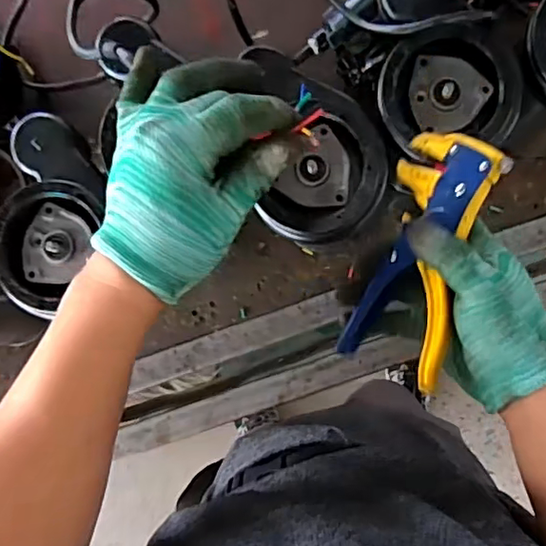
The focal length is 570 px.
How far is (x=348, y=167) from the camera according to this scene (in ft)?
1.632

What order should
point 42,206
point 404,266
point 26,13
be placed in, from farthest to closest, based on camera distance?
point 26,13 → point 42,206 → point 404,266

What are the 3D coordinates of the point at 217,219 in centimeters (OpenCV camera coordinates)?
(-3.1, -3.0, 35.3)

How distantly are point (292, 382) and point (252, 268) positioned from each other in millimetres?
140

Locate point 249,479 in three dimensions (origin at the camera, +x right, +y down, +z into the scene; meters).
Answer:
(-0.019, 0.166, 0.448)

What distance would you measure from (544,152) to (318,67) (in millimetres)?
264

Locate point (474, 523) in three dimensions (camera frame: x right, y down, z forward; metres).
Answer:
(0.133, 0.166, 0.352)

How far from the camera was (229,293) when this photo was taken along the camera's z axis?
68.1cm

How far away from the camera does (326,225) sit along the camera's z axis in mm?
495

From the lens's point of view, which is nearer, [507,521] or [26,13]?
[507,521]

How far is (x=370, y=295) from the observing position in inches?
15.92

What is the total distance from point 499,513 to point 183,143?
1.013ft

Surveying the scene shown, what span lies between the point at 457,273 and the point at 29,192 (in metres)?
0.368

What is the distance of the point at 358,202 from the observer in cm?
49.0

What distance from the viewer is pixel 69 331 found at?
342 millimetres

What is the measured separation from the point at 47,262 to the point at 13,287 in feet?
0.112

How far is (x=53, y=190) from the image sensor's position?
1.701 feet

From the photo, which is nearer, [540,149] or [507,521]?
[507,521]

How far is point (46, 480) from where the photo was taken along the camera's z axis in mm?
341

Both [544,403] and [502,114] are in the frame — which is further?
[502,114]

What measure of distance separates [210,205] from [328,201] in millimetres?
173

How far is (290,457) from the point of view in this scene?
467 millimetres

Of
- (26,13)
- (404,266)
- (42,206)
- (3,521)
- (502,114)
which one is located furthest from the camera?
(26,13)
